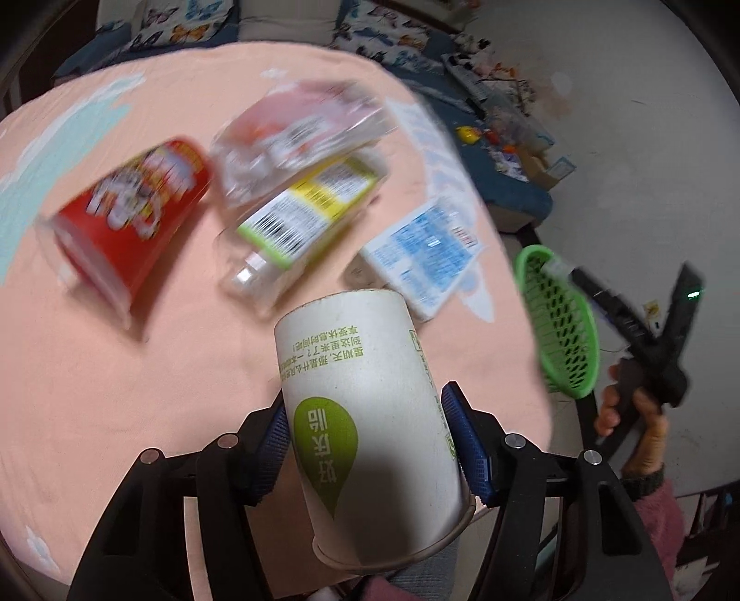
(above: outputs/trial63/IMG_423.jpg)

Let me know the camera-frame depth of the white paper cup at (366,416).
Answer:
7.8 centimeters
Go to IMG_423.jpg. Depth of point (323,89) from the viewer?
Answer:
14.7 centimeters
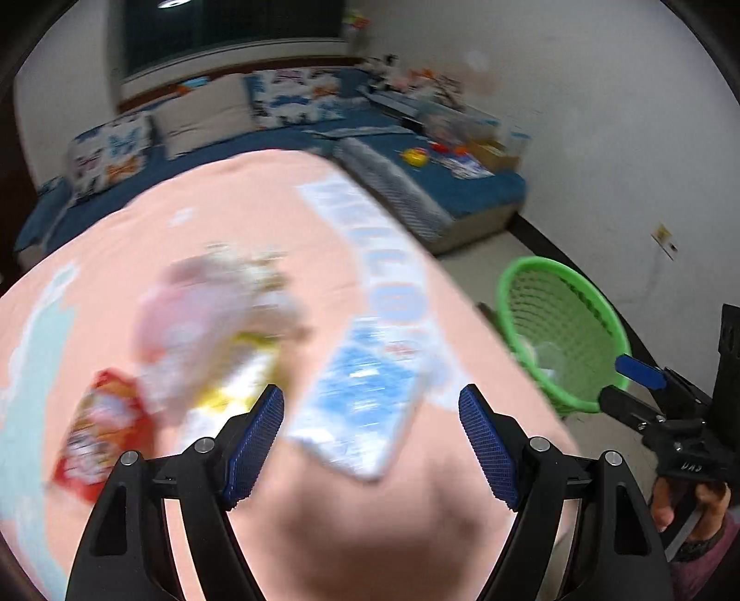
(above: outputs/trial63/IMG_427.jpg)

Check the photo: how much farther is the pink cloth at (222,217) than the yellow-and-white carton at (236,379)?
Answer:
17.3 centimeters
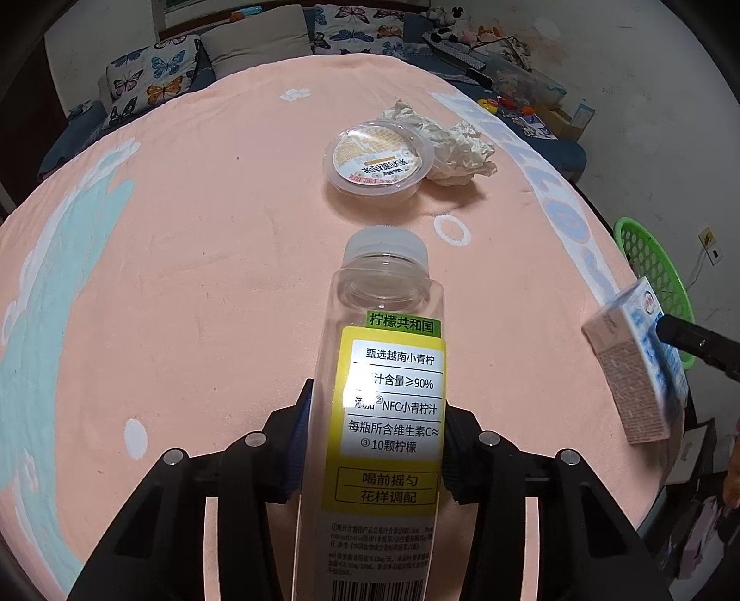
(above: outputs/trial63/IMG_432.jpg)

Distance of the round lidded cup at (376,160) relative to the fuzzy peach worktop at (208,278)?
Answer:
12.1 centimeters
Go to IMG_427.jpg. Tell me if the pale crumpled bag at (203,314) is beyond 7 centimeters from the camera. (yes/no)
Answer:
Yes
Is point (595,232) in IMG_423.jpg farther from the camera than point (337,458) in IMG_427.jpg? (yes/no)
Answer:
Yes
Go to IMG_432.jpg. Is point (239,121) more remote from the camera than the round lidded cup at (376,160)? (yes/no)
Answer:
Yes
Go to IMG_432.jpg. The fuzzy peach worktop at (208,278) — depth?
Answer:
14.7 centimeters
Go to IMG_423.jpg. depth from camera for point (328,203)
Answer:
16.0 centimeters
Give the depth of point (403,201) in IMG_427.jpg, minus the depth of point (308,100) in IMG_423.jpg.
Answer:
99.7 centimeters
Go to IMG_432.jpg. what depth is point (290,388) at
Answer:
12.8 centimeters
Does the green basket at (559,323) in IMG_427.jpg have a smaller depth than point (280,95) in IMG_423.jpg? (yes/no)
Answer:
No
